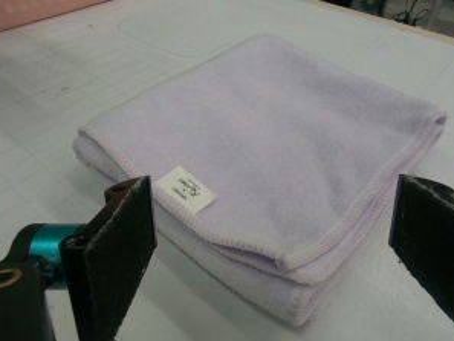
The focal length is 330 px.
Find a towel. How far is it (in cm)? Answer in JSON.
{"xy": [289, 136], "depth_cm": 21.5}
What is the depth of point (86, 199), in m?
0.22
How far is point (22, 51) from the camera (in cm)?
36.0
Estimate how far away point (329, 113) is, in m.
0.23
